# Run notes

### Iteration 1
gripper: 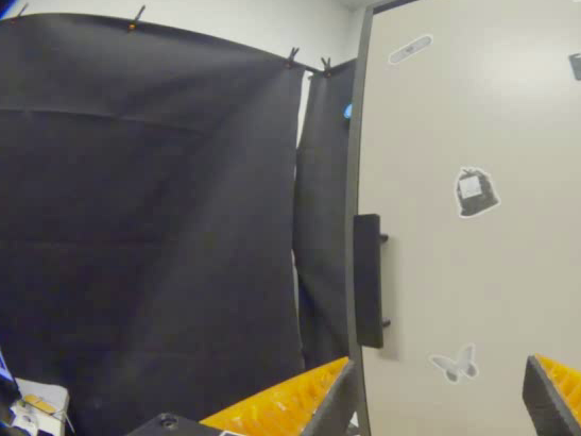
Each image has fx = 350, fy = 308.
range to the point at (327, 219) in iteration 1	114.1 cm

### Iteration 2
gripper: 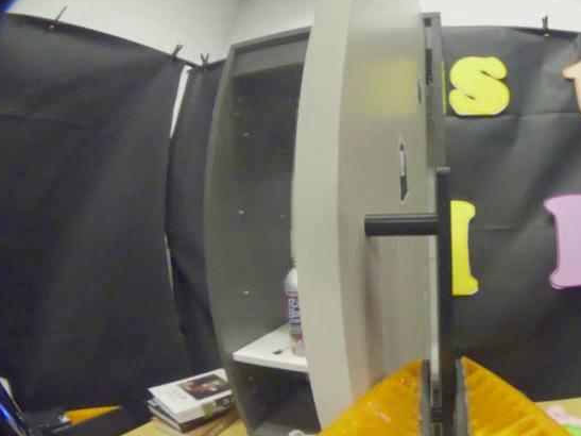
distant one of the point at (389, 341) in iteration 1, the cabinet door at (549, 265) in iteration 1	the point at (389, 341) in iteration 1
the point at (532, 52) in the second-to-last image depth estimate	23.3 cm

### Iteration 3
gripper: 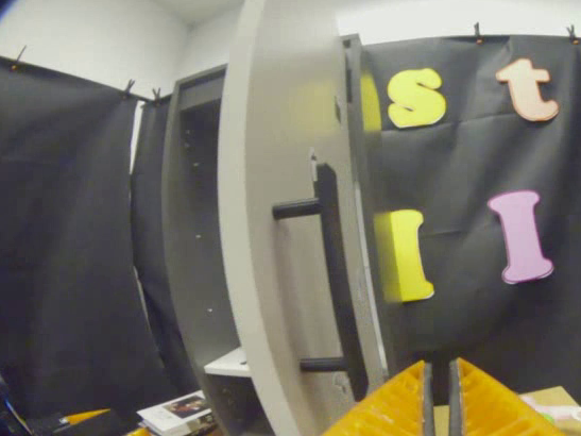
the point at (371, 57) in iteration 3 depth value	96.6 cm
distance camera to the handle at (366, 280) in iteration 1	33.2 cm
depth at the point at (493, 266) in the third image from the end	24.3 cm
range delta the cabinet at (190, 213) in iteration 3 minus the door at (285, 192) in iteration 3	41.3 cm
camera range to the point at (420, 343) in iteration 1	28.8 cm
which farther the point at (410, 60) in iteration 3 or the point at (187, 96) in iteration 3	the point at (410, 60) in iteration 3
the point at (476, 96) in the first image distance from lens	27.9 cm
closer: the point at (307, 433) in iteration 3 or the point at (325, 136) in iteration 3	the point at (307, 433) in iteration 3
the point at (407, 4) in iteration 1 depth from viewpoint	38.2 cm
